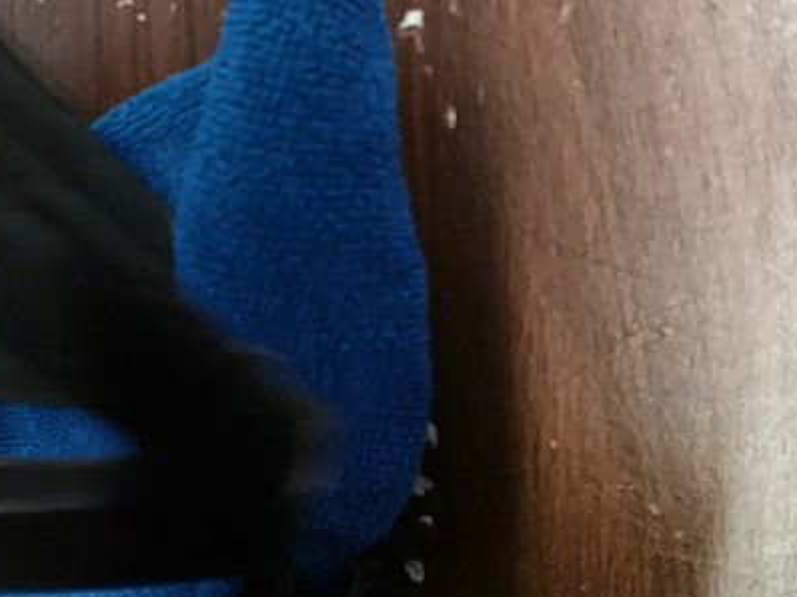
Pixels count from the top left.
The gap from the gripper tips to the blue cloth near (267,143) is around 0.063 metres.
